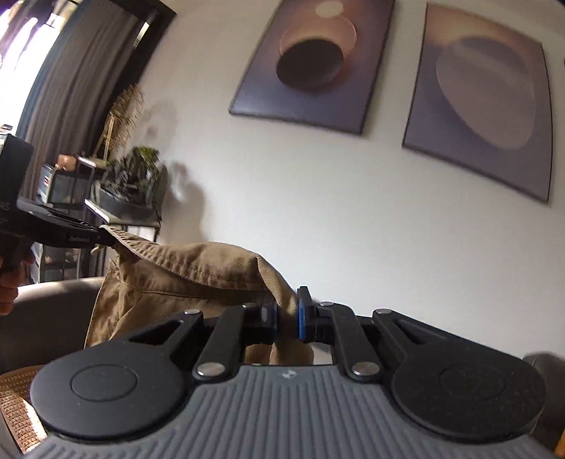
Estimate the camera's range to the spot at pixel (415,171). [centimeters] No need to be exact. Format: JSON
{"estimate_cm": 75}

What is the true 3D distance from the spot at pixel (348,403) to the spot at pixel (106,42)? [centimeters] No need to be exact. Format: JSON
{"estimate_cm": 205}

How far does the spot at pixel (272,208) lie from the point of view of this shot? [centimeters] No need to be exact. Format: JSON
{"estimate_cm": 95}

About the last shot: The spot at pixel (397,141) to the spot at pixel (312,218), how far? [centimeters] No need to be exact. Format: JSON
{"estimate_cm": 38}

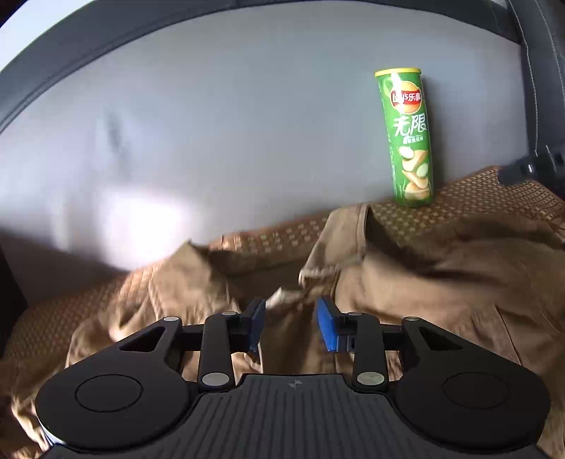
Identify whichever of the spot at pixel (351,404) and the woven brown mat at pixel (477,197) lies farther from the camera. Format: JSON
{"estimate": "woven brown mat at pixel (477,197)"}

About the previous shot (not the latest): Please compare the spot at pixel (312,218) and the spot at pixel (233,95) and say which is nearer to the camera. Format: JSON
{"estimate": "spot at pixel (312,218)"}

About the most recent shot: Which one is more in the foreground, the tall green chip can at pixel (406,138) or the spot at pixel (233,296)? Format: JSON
{"estimate": "spot at pixel (233,296)"}

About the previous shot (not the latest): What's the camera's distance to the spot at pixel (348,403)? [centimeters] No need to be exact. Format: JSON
{"estimate_cm": 5}

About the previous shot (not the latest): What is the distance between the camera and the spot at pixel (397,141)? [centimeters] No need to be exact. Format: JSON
{"estimate_cm": 78}

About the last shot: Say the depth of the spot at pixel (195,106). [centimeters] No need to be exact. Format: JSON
{"estimate_cm": 29}

